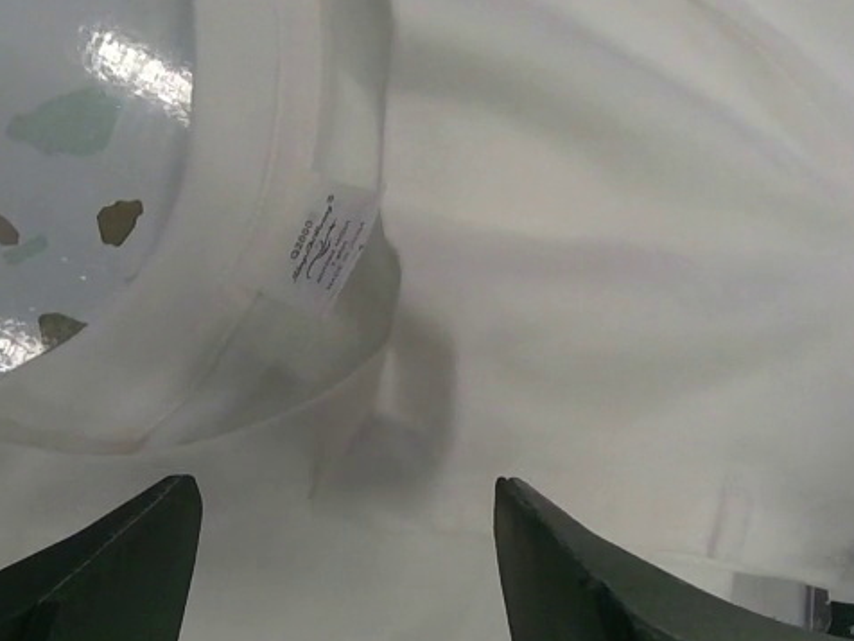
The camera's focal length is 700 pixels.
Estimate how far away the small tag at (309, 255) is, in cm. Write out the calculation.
Physical size ≈ 3.3 cm
Opposite edges: (283, 302), (349, 185)
Size in the image = sqrt((349 - 283)^2 + (302 - 185)^2) = 134 px
Distance from the camera = focal length * physical size / size in the image = 700 * 3.3 / 134 = 17.2 cm
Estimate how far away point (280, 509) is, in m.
0.188
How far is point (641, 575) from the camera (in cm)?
9.1
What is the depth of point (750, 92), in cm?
18.9
